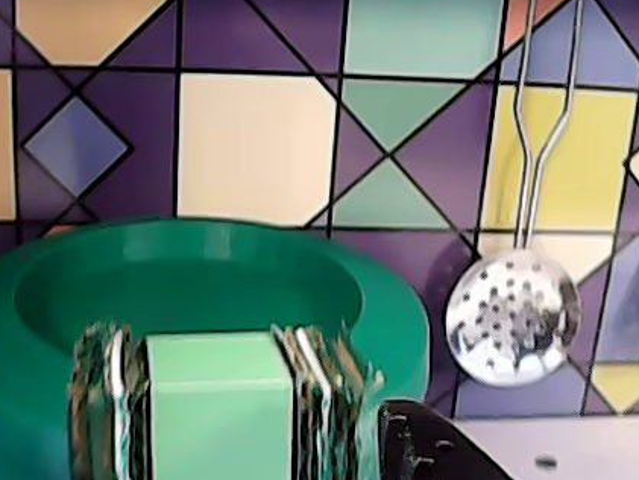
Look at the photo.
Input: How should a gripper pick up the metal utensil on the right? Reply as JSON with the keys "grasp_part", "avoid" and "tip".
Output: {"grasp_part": "the thin wire handle", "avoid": "pressing on the perforated round head", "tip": "close firmly so the thin handle does not twist or slip"}
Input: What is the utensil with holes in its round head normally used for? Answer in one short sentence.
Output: It is used to lift food out of liquid while letting the liquid drain away.
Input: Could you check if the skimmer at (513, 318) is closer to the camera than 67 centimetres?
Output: Yep
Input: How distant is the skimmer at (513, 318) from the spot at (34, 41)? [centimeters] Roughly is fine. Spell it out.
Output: Eighteen centimetres
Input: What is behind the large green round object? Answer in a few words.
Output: A wall with a colourful tile pattern.
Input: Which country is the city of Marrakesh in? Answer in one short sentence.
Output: Marrakesh is in Morocco.
